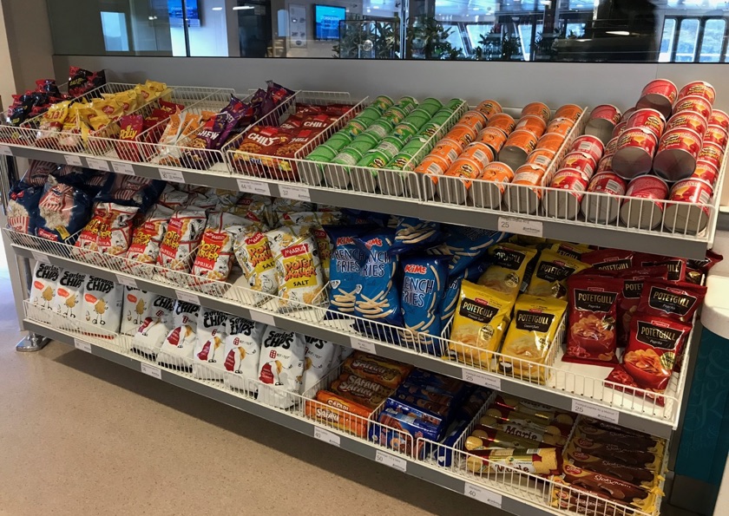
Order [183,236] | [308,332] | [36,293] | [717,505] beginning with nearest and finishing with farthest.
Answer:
[717,505] → [308,332] → [183,236] → [36,293]

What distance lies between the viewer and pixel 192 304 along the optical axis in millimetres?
2676

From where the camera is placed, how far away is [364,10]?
246 centimetres

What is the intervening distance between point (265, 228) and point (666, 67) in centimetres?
157

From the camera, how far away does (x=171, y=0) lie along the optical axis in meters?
3.02

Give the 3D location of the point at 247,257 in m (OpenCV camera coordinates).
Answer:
(-0.46, 0.00, 2.29)

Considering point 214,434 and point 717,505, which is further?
point 214,434

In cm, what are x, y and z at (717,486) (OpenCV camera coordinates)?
(122, 79, 201)

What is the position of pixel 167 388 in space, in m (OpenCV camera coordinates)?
(-1.00, 0.66, 2.95)

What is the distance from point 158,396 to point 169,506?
2.56 feet

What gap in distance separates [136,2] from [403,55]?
1.70m

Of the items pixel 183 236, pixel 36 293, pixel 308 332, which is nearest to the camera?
pixel 308 332

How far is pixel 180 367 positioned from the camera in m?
2.56

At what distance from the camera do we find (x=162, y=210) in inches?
105

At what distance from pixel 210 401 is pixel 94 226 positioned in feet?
3.27

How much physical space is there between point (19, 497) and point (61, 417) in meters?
0.52

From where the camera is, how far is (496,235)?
73.3 inches

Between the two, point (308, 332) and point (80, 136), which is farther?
point (80, 136)

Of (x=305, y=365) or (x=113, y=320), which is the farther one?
(x=113, y=320)

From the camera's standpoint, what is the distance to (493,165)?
1.60 meters

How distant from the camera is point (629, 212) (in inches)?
54.0

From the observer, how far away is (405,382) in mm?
2227

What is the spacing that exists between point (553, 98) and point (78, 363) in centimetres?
278
